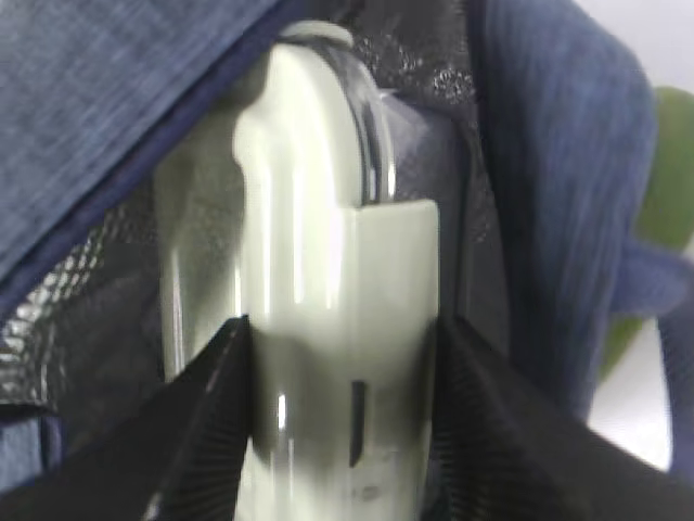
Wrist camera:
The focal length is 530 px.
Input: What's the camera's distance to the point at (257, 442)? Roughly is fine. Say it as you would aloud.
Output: Eleven centimetres
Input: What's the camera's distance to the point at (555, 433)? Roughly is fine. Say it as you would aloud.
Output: Seven centimetres
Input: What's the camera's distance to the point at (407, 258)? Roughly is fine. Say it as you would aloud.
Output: Nine centimetres
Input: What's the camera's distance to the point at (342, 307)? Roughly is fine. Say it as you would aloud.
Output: Nine centimetres
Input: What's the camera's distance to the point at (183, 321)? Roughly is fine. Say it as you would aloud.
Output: Fourteen centimetres
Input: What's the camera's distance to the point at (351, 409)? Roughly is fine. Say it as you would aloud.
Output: Ten centimetres
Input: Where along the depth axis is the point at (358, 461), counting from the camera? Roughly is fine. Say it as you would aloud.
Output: Ten centimetres
